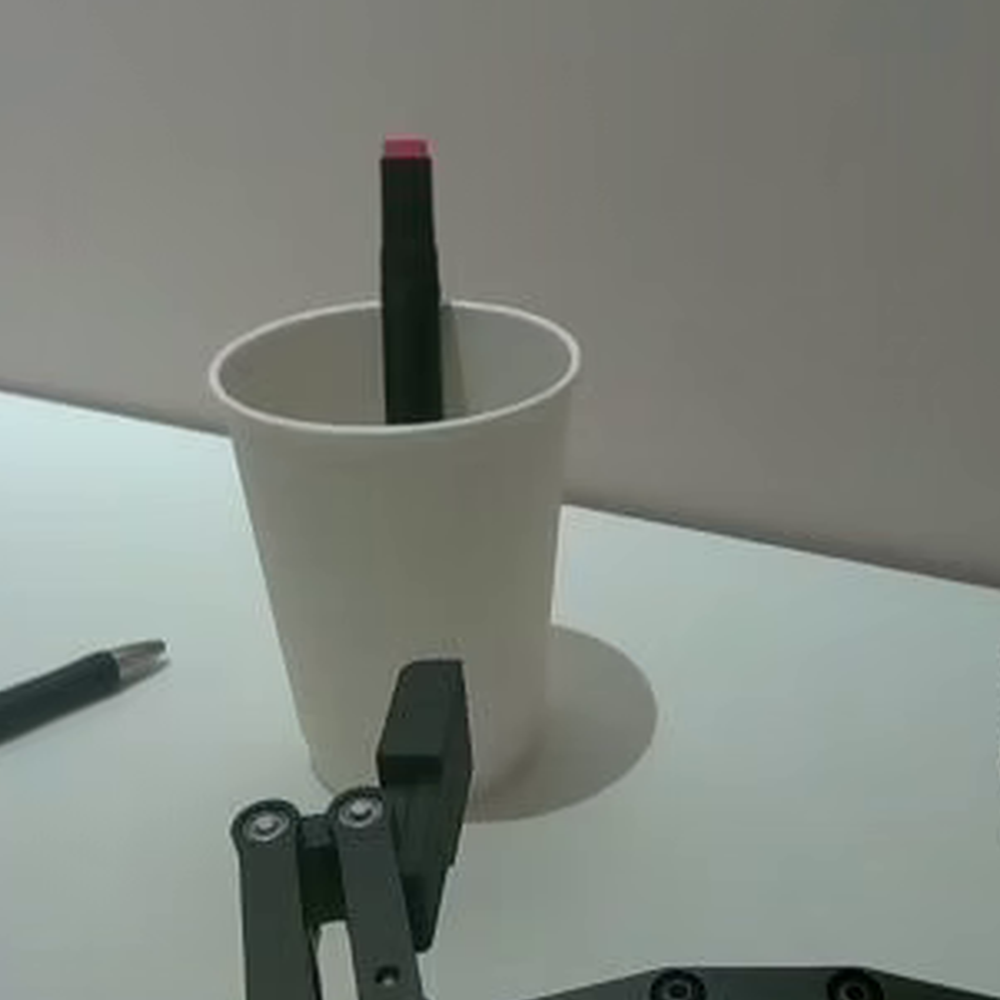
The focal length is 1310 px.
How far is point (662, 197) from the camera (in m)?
0.44
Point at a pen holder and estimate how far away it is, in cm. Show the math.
Pixel: (403, 539)
Opposite edges: (256, 543), (552, 549)
Size in pixels = √((552 - 256)² + (549 - 543)²) = 296 px
Real size ≈ 6.9 cm
Distance from the camera = focal length × real size / size in pixels = 1310 × 6.9 / 296 = 30.5 cm
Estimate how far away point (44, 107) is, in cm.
51.9
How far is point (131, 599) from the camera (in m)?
0.42
